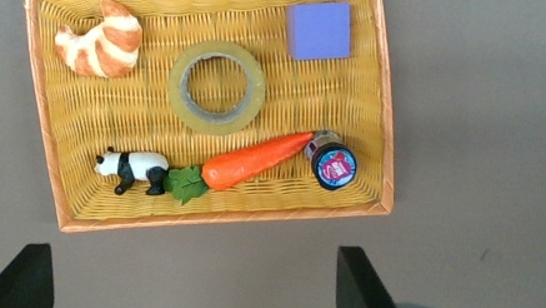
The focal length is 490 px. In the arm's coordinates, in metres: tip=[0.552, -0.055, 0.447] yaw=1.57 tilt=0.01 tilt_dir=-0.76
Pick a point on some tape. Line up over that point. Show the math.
Tape: at (215, 88)
Spot straight below the gripper: (220, 106)
Error right in the image: about -0.006 m
Error up in the image: about 0.023 m
Image right, in the arm's axes = (cos(yaw), sin(yaw)) = (cos(1.57), sin(1.57)) = (0.001, 1.000)
Image up, in the arm's axes = (-sin(yaw), cos(yaw)) = (-1.000, 0.001)
Move = error right * image right + error up * image up = -0.006 * (0.001, 1.000) + 0.023 * (-1.000, 0.001) = (-0.023, -0.006) m
Goal = tip + move = (0.552, -0.055) + (-0.023, -0.006) = (0.529, -0.061) m
Distance to move = sqrt((-0.023)^2 + (-0.006)^2) = 0.024 m
Lined up already (within 0.02 m)? 0.024 >= 0.02, so no
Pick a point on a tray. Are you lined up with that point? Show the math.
Tray: at (45, 110)
Spot straight below the gripper: (220, 106)
Error right in the image: about -0.199 m
Error up in the image: about 0.006 m
Image right, in the arm's axes = (cos(yaw), sin(yaw)) = (cos(1.57), sin(1.57)) = (0.001, 1.000)
Image up, in the arm's axes = (-sin(yaw), cos(yaw)) = (-1.000, 0.001)
Move = error right * image right + error up * image up = -0.199 * (0.001, 1.000) + 0.006 * (-1.000, 0.001) = (-0.006, -0.199) m
Goal = tip + move = (0.552, -0.055) + (-0.006, -0.199) = (0.546, -0.254) m
Distance to move = sqrt((-0.006)^2 + (-0.199)^2) = 0.199 m
Lined up (within 0.02 m)? 0.199 >= 0.02, so no
